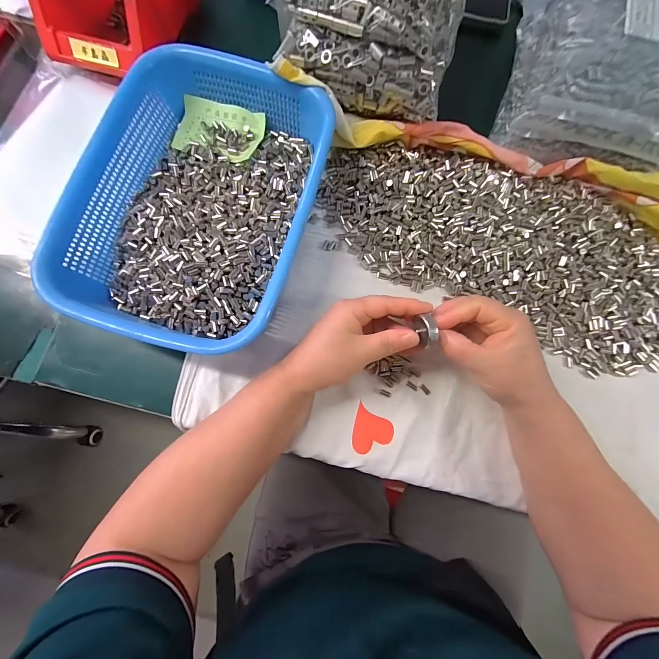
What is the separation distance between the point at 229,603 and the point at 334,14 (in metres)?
0.610

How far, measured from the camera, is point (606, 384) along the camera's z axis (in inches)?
12.46

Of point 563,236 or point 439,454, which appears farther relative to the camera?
point 563,236

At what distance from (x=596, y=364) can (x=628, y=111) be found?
0.804 ft

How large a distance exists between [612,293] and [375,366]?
277 millimetres

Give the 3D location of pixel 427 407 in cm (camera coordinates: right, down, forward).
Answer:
(10.1, 8.1, 30.7)

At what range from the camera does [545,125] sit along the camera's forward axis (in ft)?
1.023

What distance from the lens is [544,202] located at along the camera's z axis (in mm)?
342

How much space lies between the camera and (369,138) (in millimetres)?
322

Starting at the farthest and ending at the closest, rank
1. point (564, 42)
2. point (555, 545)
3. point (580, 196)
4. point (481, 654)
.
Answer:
point (580, 196) > point (564, 42) > point (555, 545) > point (481, 654)

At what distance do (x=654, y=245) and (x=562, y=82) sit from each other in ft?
0.729

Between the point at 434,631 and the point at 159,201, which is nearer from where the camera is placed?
the point at 434,631

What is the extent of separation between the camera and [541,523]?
261 millimetres

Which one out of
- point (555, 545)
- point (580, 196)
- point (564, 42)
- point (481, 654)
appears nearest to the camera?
point (481, 654)

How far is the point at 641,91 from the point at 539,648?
647 millimetres

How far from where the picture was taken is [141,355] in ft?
0.976

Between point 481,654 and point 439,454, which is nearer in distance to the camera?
point 481,654

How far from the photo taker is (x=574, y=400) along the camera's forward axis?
31.6cm

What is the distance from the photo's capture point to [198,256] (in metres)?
0.283

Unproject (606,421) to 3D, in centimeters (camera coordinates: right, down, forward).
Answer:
(29.2, 9.6, 31.1)

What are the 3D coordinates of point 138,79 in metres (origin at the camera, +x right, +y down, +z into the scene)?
(-0.186, -0.243, 0.288)

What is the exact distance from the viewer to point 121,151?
0.292m

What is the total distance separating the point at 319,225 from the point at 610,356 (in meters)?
0.348
